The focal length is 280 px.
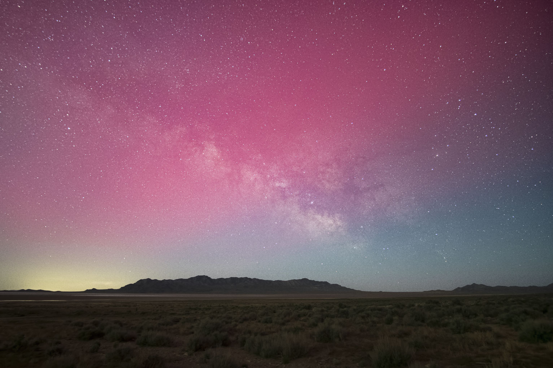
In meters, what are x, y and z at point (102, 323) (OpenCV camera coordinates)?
(-13.08, 10.47, 20.81)

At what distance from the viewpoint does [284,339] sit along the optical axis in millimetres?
12430

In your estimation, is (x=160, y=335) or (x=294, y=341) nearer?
(x=294, y=341)

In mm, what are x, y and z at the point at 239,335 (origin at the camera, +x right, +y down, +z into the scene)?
(-1995, 8254, 15086)

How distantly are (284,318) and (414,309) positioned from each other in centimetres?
1091

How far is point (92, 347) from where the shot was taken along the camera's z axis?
1285 centimetres

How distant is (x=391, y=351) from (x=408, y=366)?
25.3 inches

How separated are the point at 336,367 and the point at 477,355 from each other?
5224 millimetres

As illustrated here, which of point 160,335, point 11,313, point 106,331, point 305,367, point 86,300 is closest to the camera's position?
point 305,367

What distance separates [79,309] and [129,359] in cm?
3806

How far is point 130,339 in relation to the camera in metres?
15.6

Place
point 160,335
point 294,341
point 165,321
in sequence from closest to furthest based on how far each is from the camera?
point 294,341
point 160,335
point 165,321

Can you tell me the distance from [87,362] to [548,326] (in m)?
18.7

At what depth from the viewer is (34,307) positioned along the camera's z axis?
139 feet

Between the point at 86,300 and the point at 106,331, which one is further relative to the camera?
the point at 86,300

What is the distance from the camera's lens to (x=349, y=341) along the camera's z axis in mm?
13195

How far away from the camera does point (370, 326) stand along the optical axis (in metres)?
17.1

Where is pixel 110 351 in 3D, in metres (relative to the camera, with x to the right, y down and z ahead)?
(-7.42, 7.50, 12.38)

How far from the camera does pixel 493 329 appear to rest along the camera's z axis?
14648 mm

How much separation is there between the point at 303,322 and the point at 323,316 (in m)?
3.52

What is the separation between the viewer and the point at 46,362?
9852 mm

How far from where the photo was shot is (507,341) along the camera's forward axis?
11.4 meters

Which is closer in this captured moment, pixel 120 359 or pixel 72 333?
pixel 120 359
